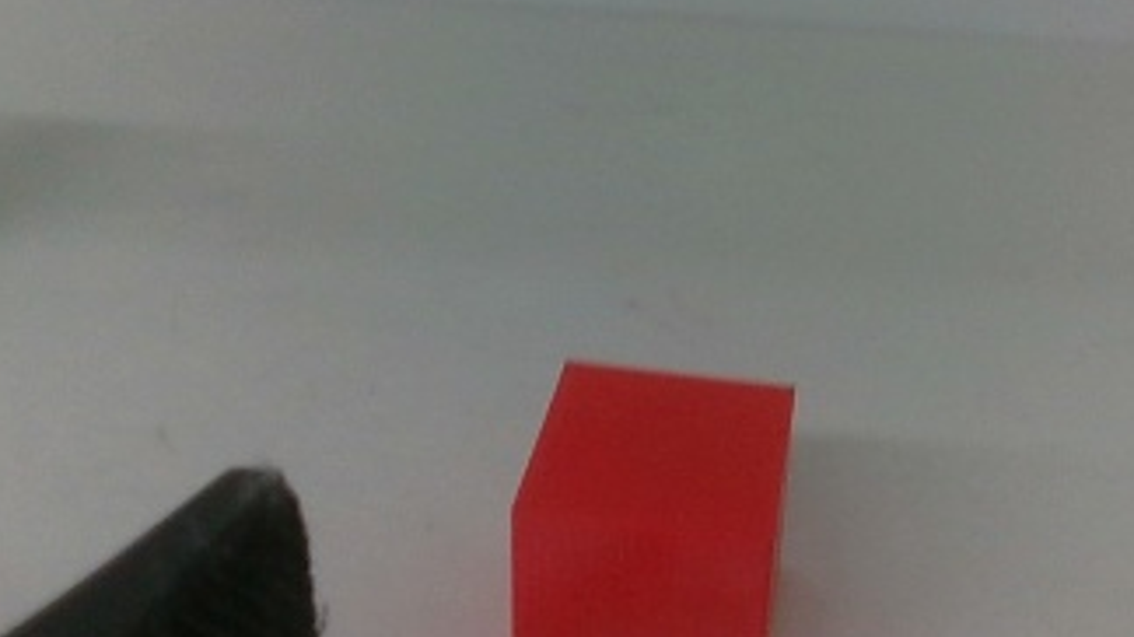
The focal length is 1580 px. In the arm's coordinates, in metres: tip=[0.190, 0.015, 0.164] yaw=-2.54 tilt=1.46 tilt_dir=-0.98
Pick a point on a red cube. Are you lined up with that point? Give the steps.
Red cube: at (656, 540)
Spot straight below the gripper: below the image
Error right in the image ≈ -0.008 m
Error up in the image ≈ 0.142 m
Image right, in the arm's axes = (cos(yaw), sin(yaw)) = (cos(-2.54), sin(-2.54)) = (-0.824, -0.566)
Image up, in the arm's axes = (-sin(yaw), cos(yaw)) = (0.566, -0.824)
Move = error right · image right + error up · image up = -0.008 · (-0.824, -0.566) + 0.142 · (0.566, -0.824) = (0.087, -0.112) m
New position = tip + move = (0.190, 0.015) + (0.087, -0.112) = (0.277, -0.097) m
Distance to move = √(0.087² + (-0.112)²) = 0.142 m
Lined up (within 0.02 m)? 0.142 ≥ 0.02, so no
